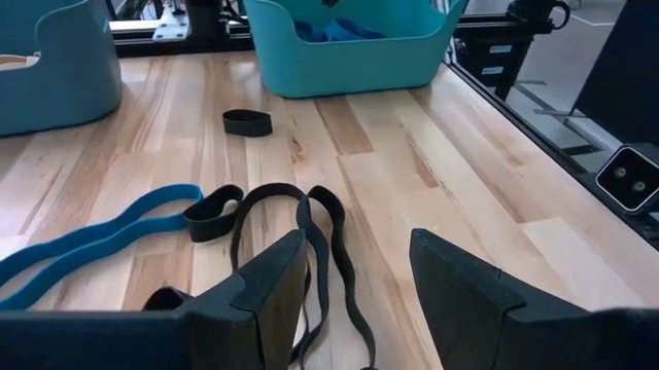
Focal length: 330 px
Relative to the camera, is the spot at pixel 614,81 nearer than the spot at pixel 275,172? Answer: No
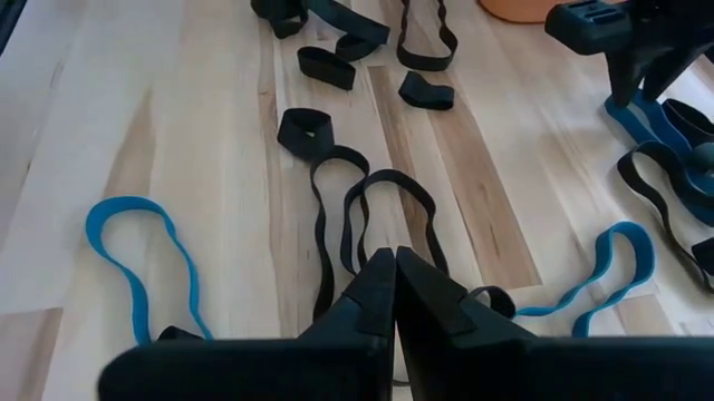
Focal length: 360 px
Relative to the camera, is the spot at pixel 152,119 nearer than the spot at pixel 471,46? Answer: Yes
